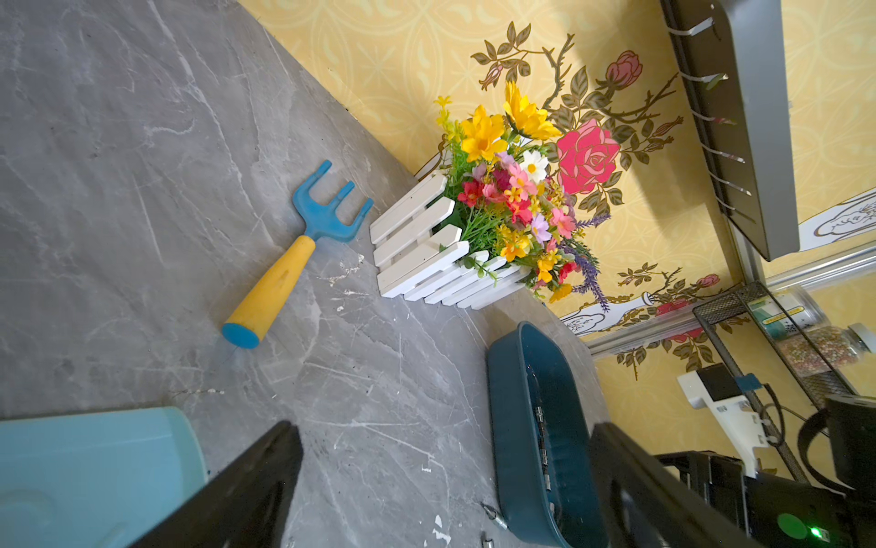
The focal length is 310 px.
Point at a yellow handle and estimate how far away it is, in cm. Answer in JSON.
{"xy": [244, 329], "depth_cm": 20.2}
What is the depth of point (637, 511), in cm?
7.7
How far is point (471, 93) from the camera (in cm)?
45.8
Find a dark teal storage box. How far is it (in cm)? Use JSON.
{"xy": [543, 370], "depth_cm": 51.3}
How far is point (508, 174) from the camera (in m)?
0.280
